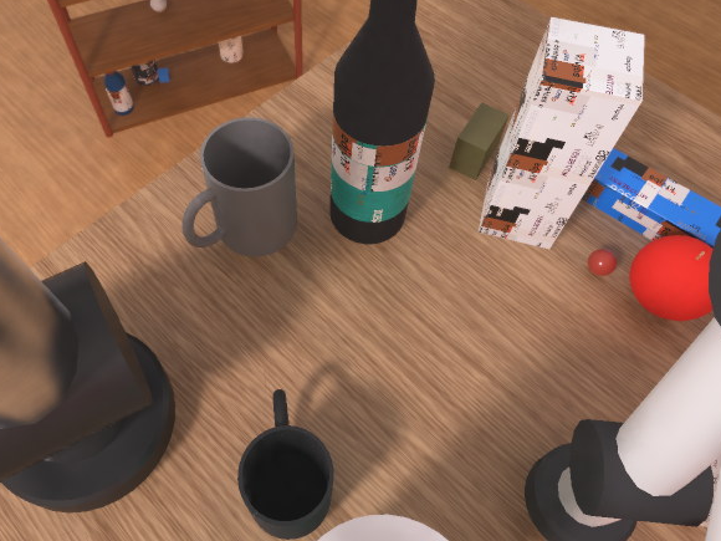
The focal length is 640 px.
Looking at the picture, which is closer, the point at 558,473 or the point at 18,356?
the point at 18,356

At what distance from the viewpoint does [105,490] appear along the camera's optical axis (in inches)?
18.55

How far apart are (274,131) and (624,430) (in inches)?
13.99

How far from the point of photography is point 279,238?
23.47 inches

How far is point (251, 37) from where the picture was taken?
1.939 metres

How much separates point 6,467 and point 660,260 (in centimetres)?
52.1

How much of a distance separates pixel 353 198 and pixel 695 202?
1.080ft

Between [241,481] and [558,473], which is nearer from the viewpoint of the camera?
[241,481]

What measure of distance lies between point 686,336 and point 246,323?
1.301ft

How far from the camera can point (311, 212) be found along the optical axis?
0.638 m

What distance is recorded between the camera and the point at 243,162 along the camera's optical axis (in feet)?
1.965

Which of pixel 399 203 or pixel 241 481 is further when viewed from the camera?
pixel 399 203

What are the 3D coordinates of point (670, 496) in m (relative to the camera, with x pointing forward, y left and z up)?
(0.392, -0.180, -0.131)

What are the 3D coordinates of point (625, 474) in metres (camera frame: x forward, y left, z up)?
(0.392, -0.155, -0.119)

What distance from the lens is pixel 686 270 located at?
55.2 centimetres

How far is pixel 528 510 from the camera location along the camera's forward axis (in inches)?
20.17

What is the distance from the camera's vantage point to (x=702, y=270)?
0.552m
